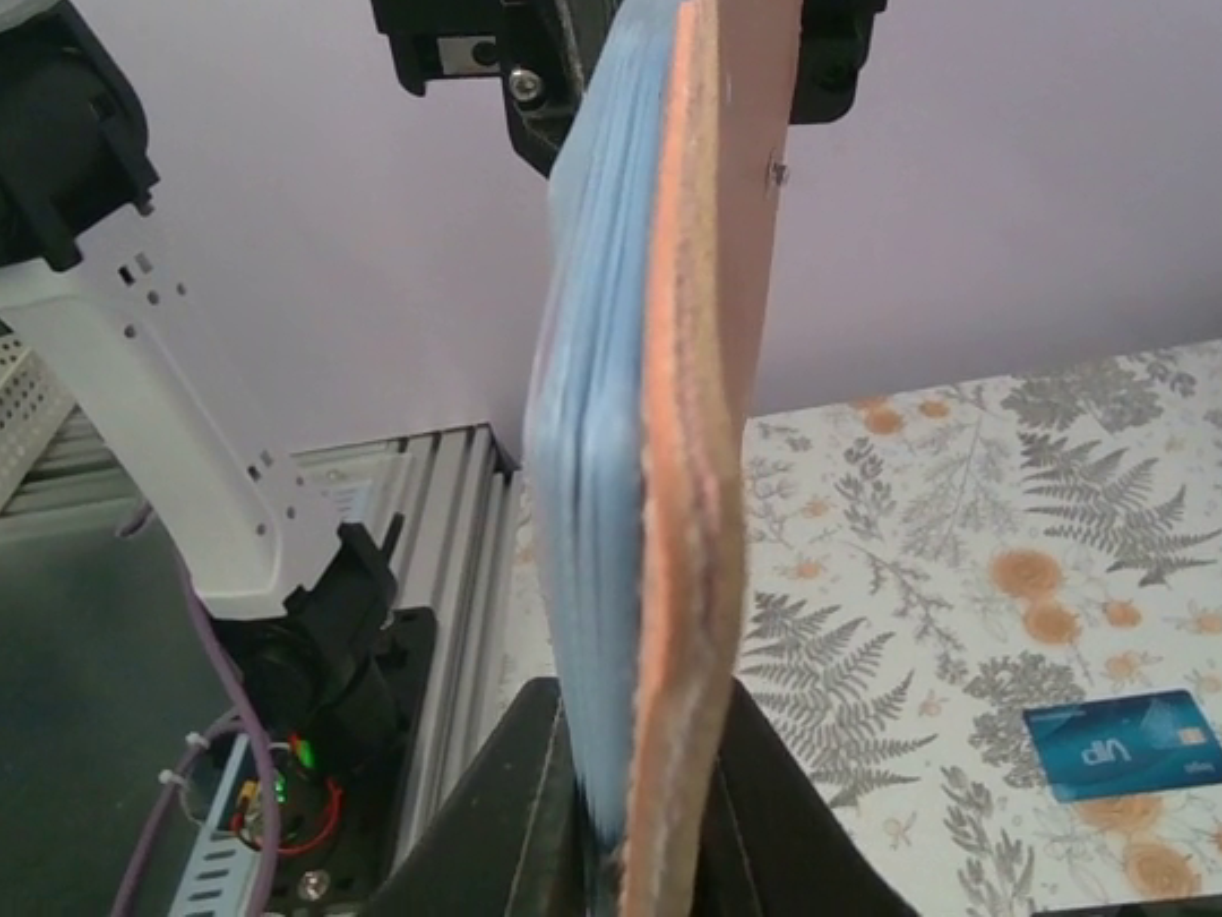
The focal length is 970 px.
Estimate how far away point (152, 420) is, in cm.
40.7
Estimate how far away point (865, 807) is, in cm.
48.4
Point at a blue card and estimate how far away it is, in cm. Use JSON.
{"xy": [1125, 746], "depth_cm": 48.1}
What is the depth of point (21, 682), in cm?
67.1
